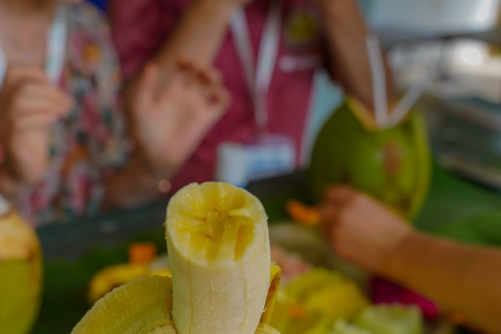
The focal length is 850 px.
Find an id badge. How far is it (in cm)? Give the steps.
Position in the image: (255, 159)
Edge pixels: (215, 168), (296, 150)
Span in the image = √((296 - 215)² + (168 - 150)²) = 83 px
True span ≈ 13.7 cm
Depth = focal length × true span / span in the image = 850 × 13.7 / 83 = 140.3 cm
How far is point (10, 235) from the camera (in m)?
0.71
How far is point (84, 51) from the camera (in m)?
1.19
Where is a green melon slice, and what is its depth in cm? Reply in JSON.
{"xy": [394, 331], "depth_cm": 81.8}
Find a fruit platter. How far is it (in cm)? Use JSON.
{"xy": [324, 318], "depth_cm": 81.6}
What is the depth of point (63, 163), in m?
1.20
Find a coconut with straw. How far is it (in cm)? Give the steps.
Position in the image: (376, 145)
Edge pixels: (370, 195), (376, 39)
Span in the image = √((376 - 370)² + (195 - 39)²) = 156 px
True span ≈ 18.9 cm
Depth = focal length × true span / span in the image = 850 × 18.9 / 156 = 103.0 cm
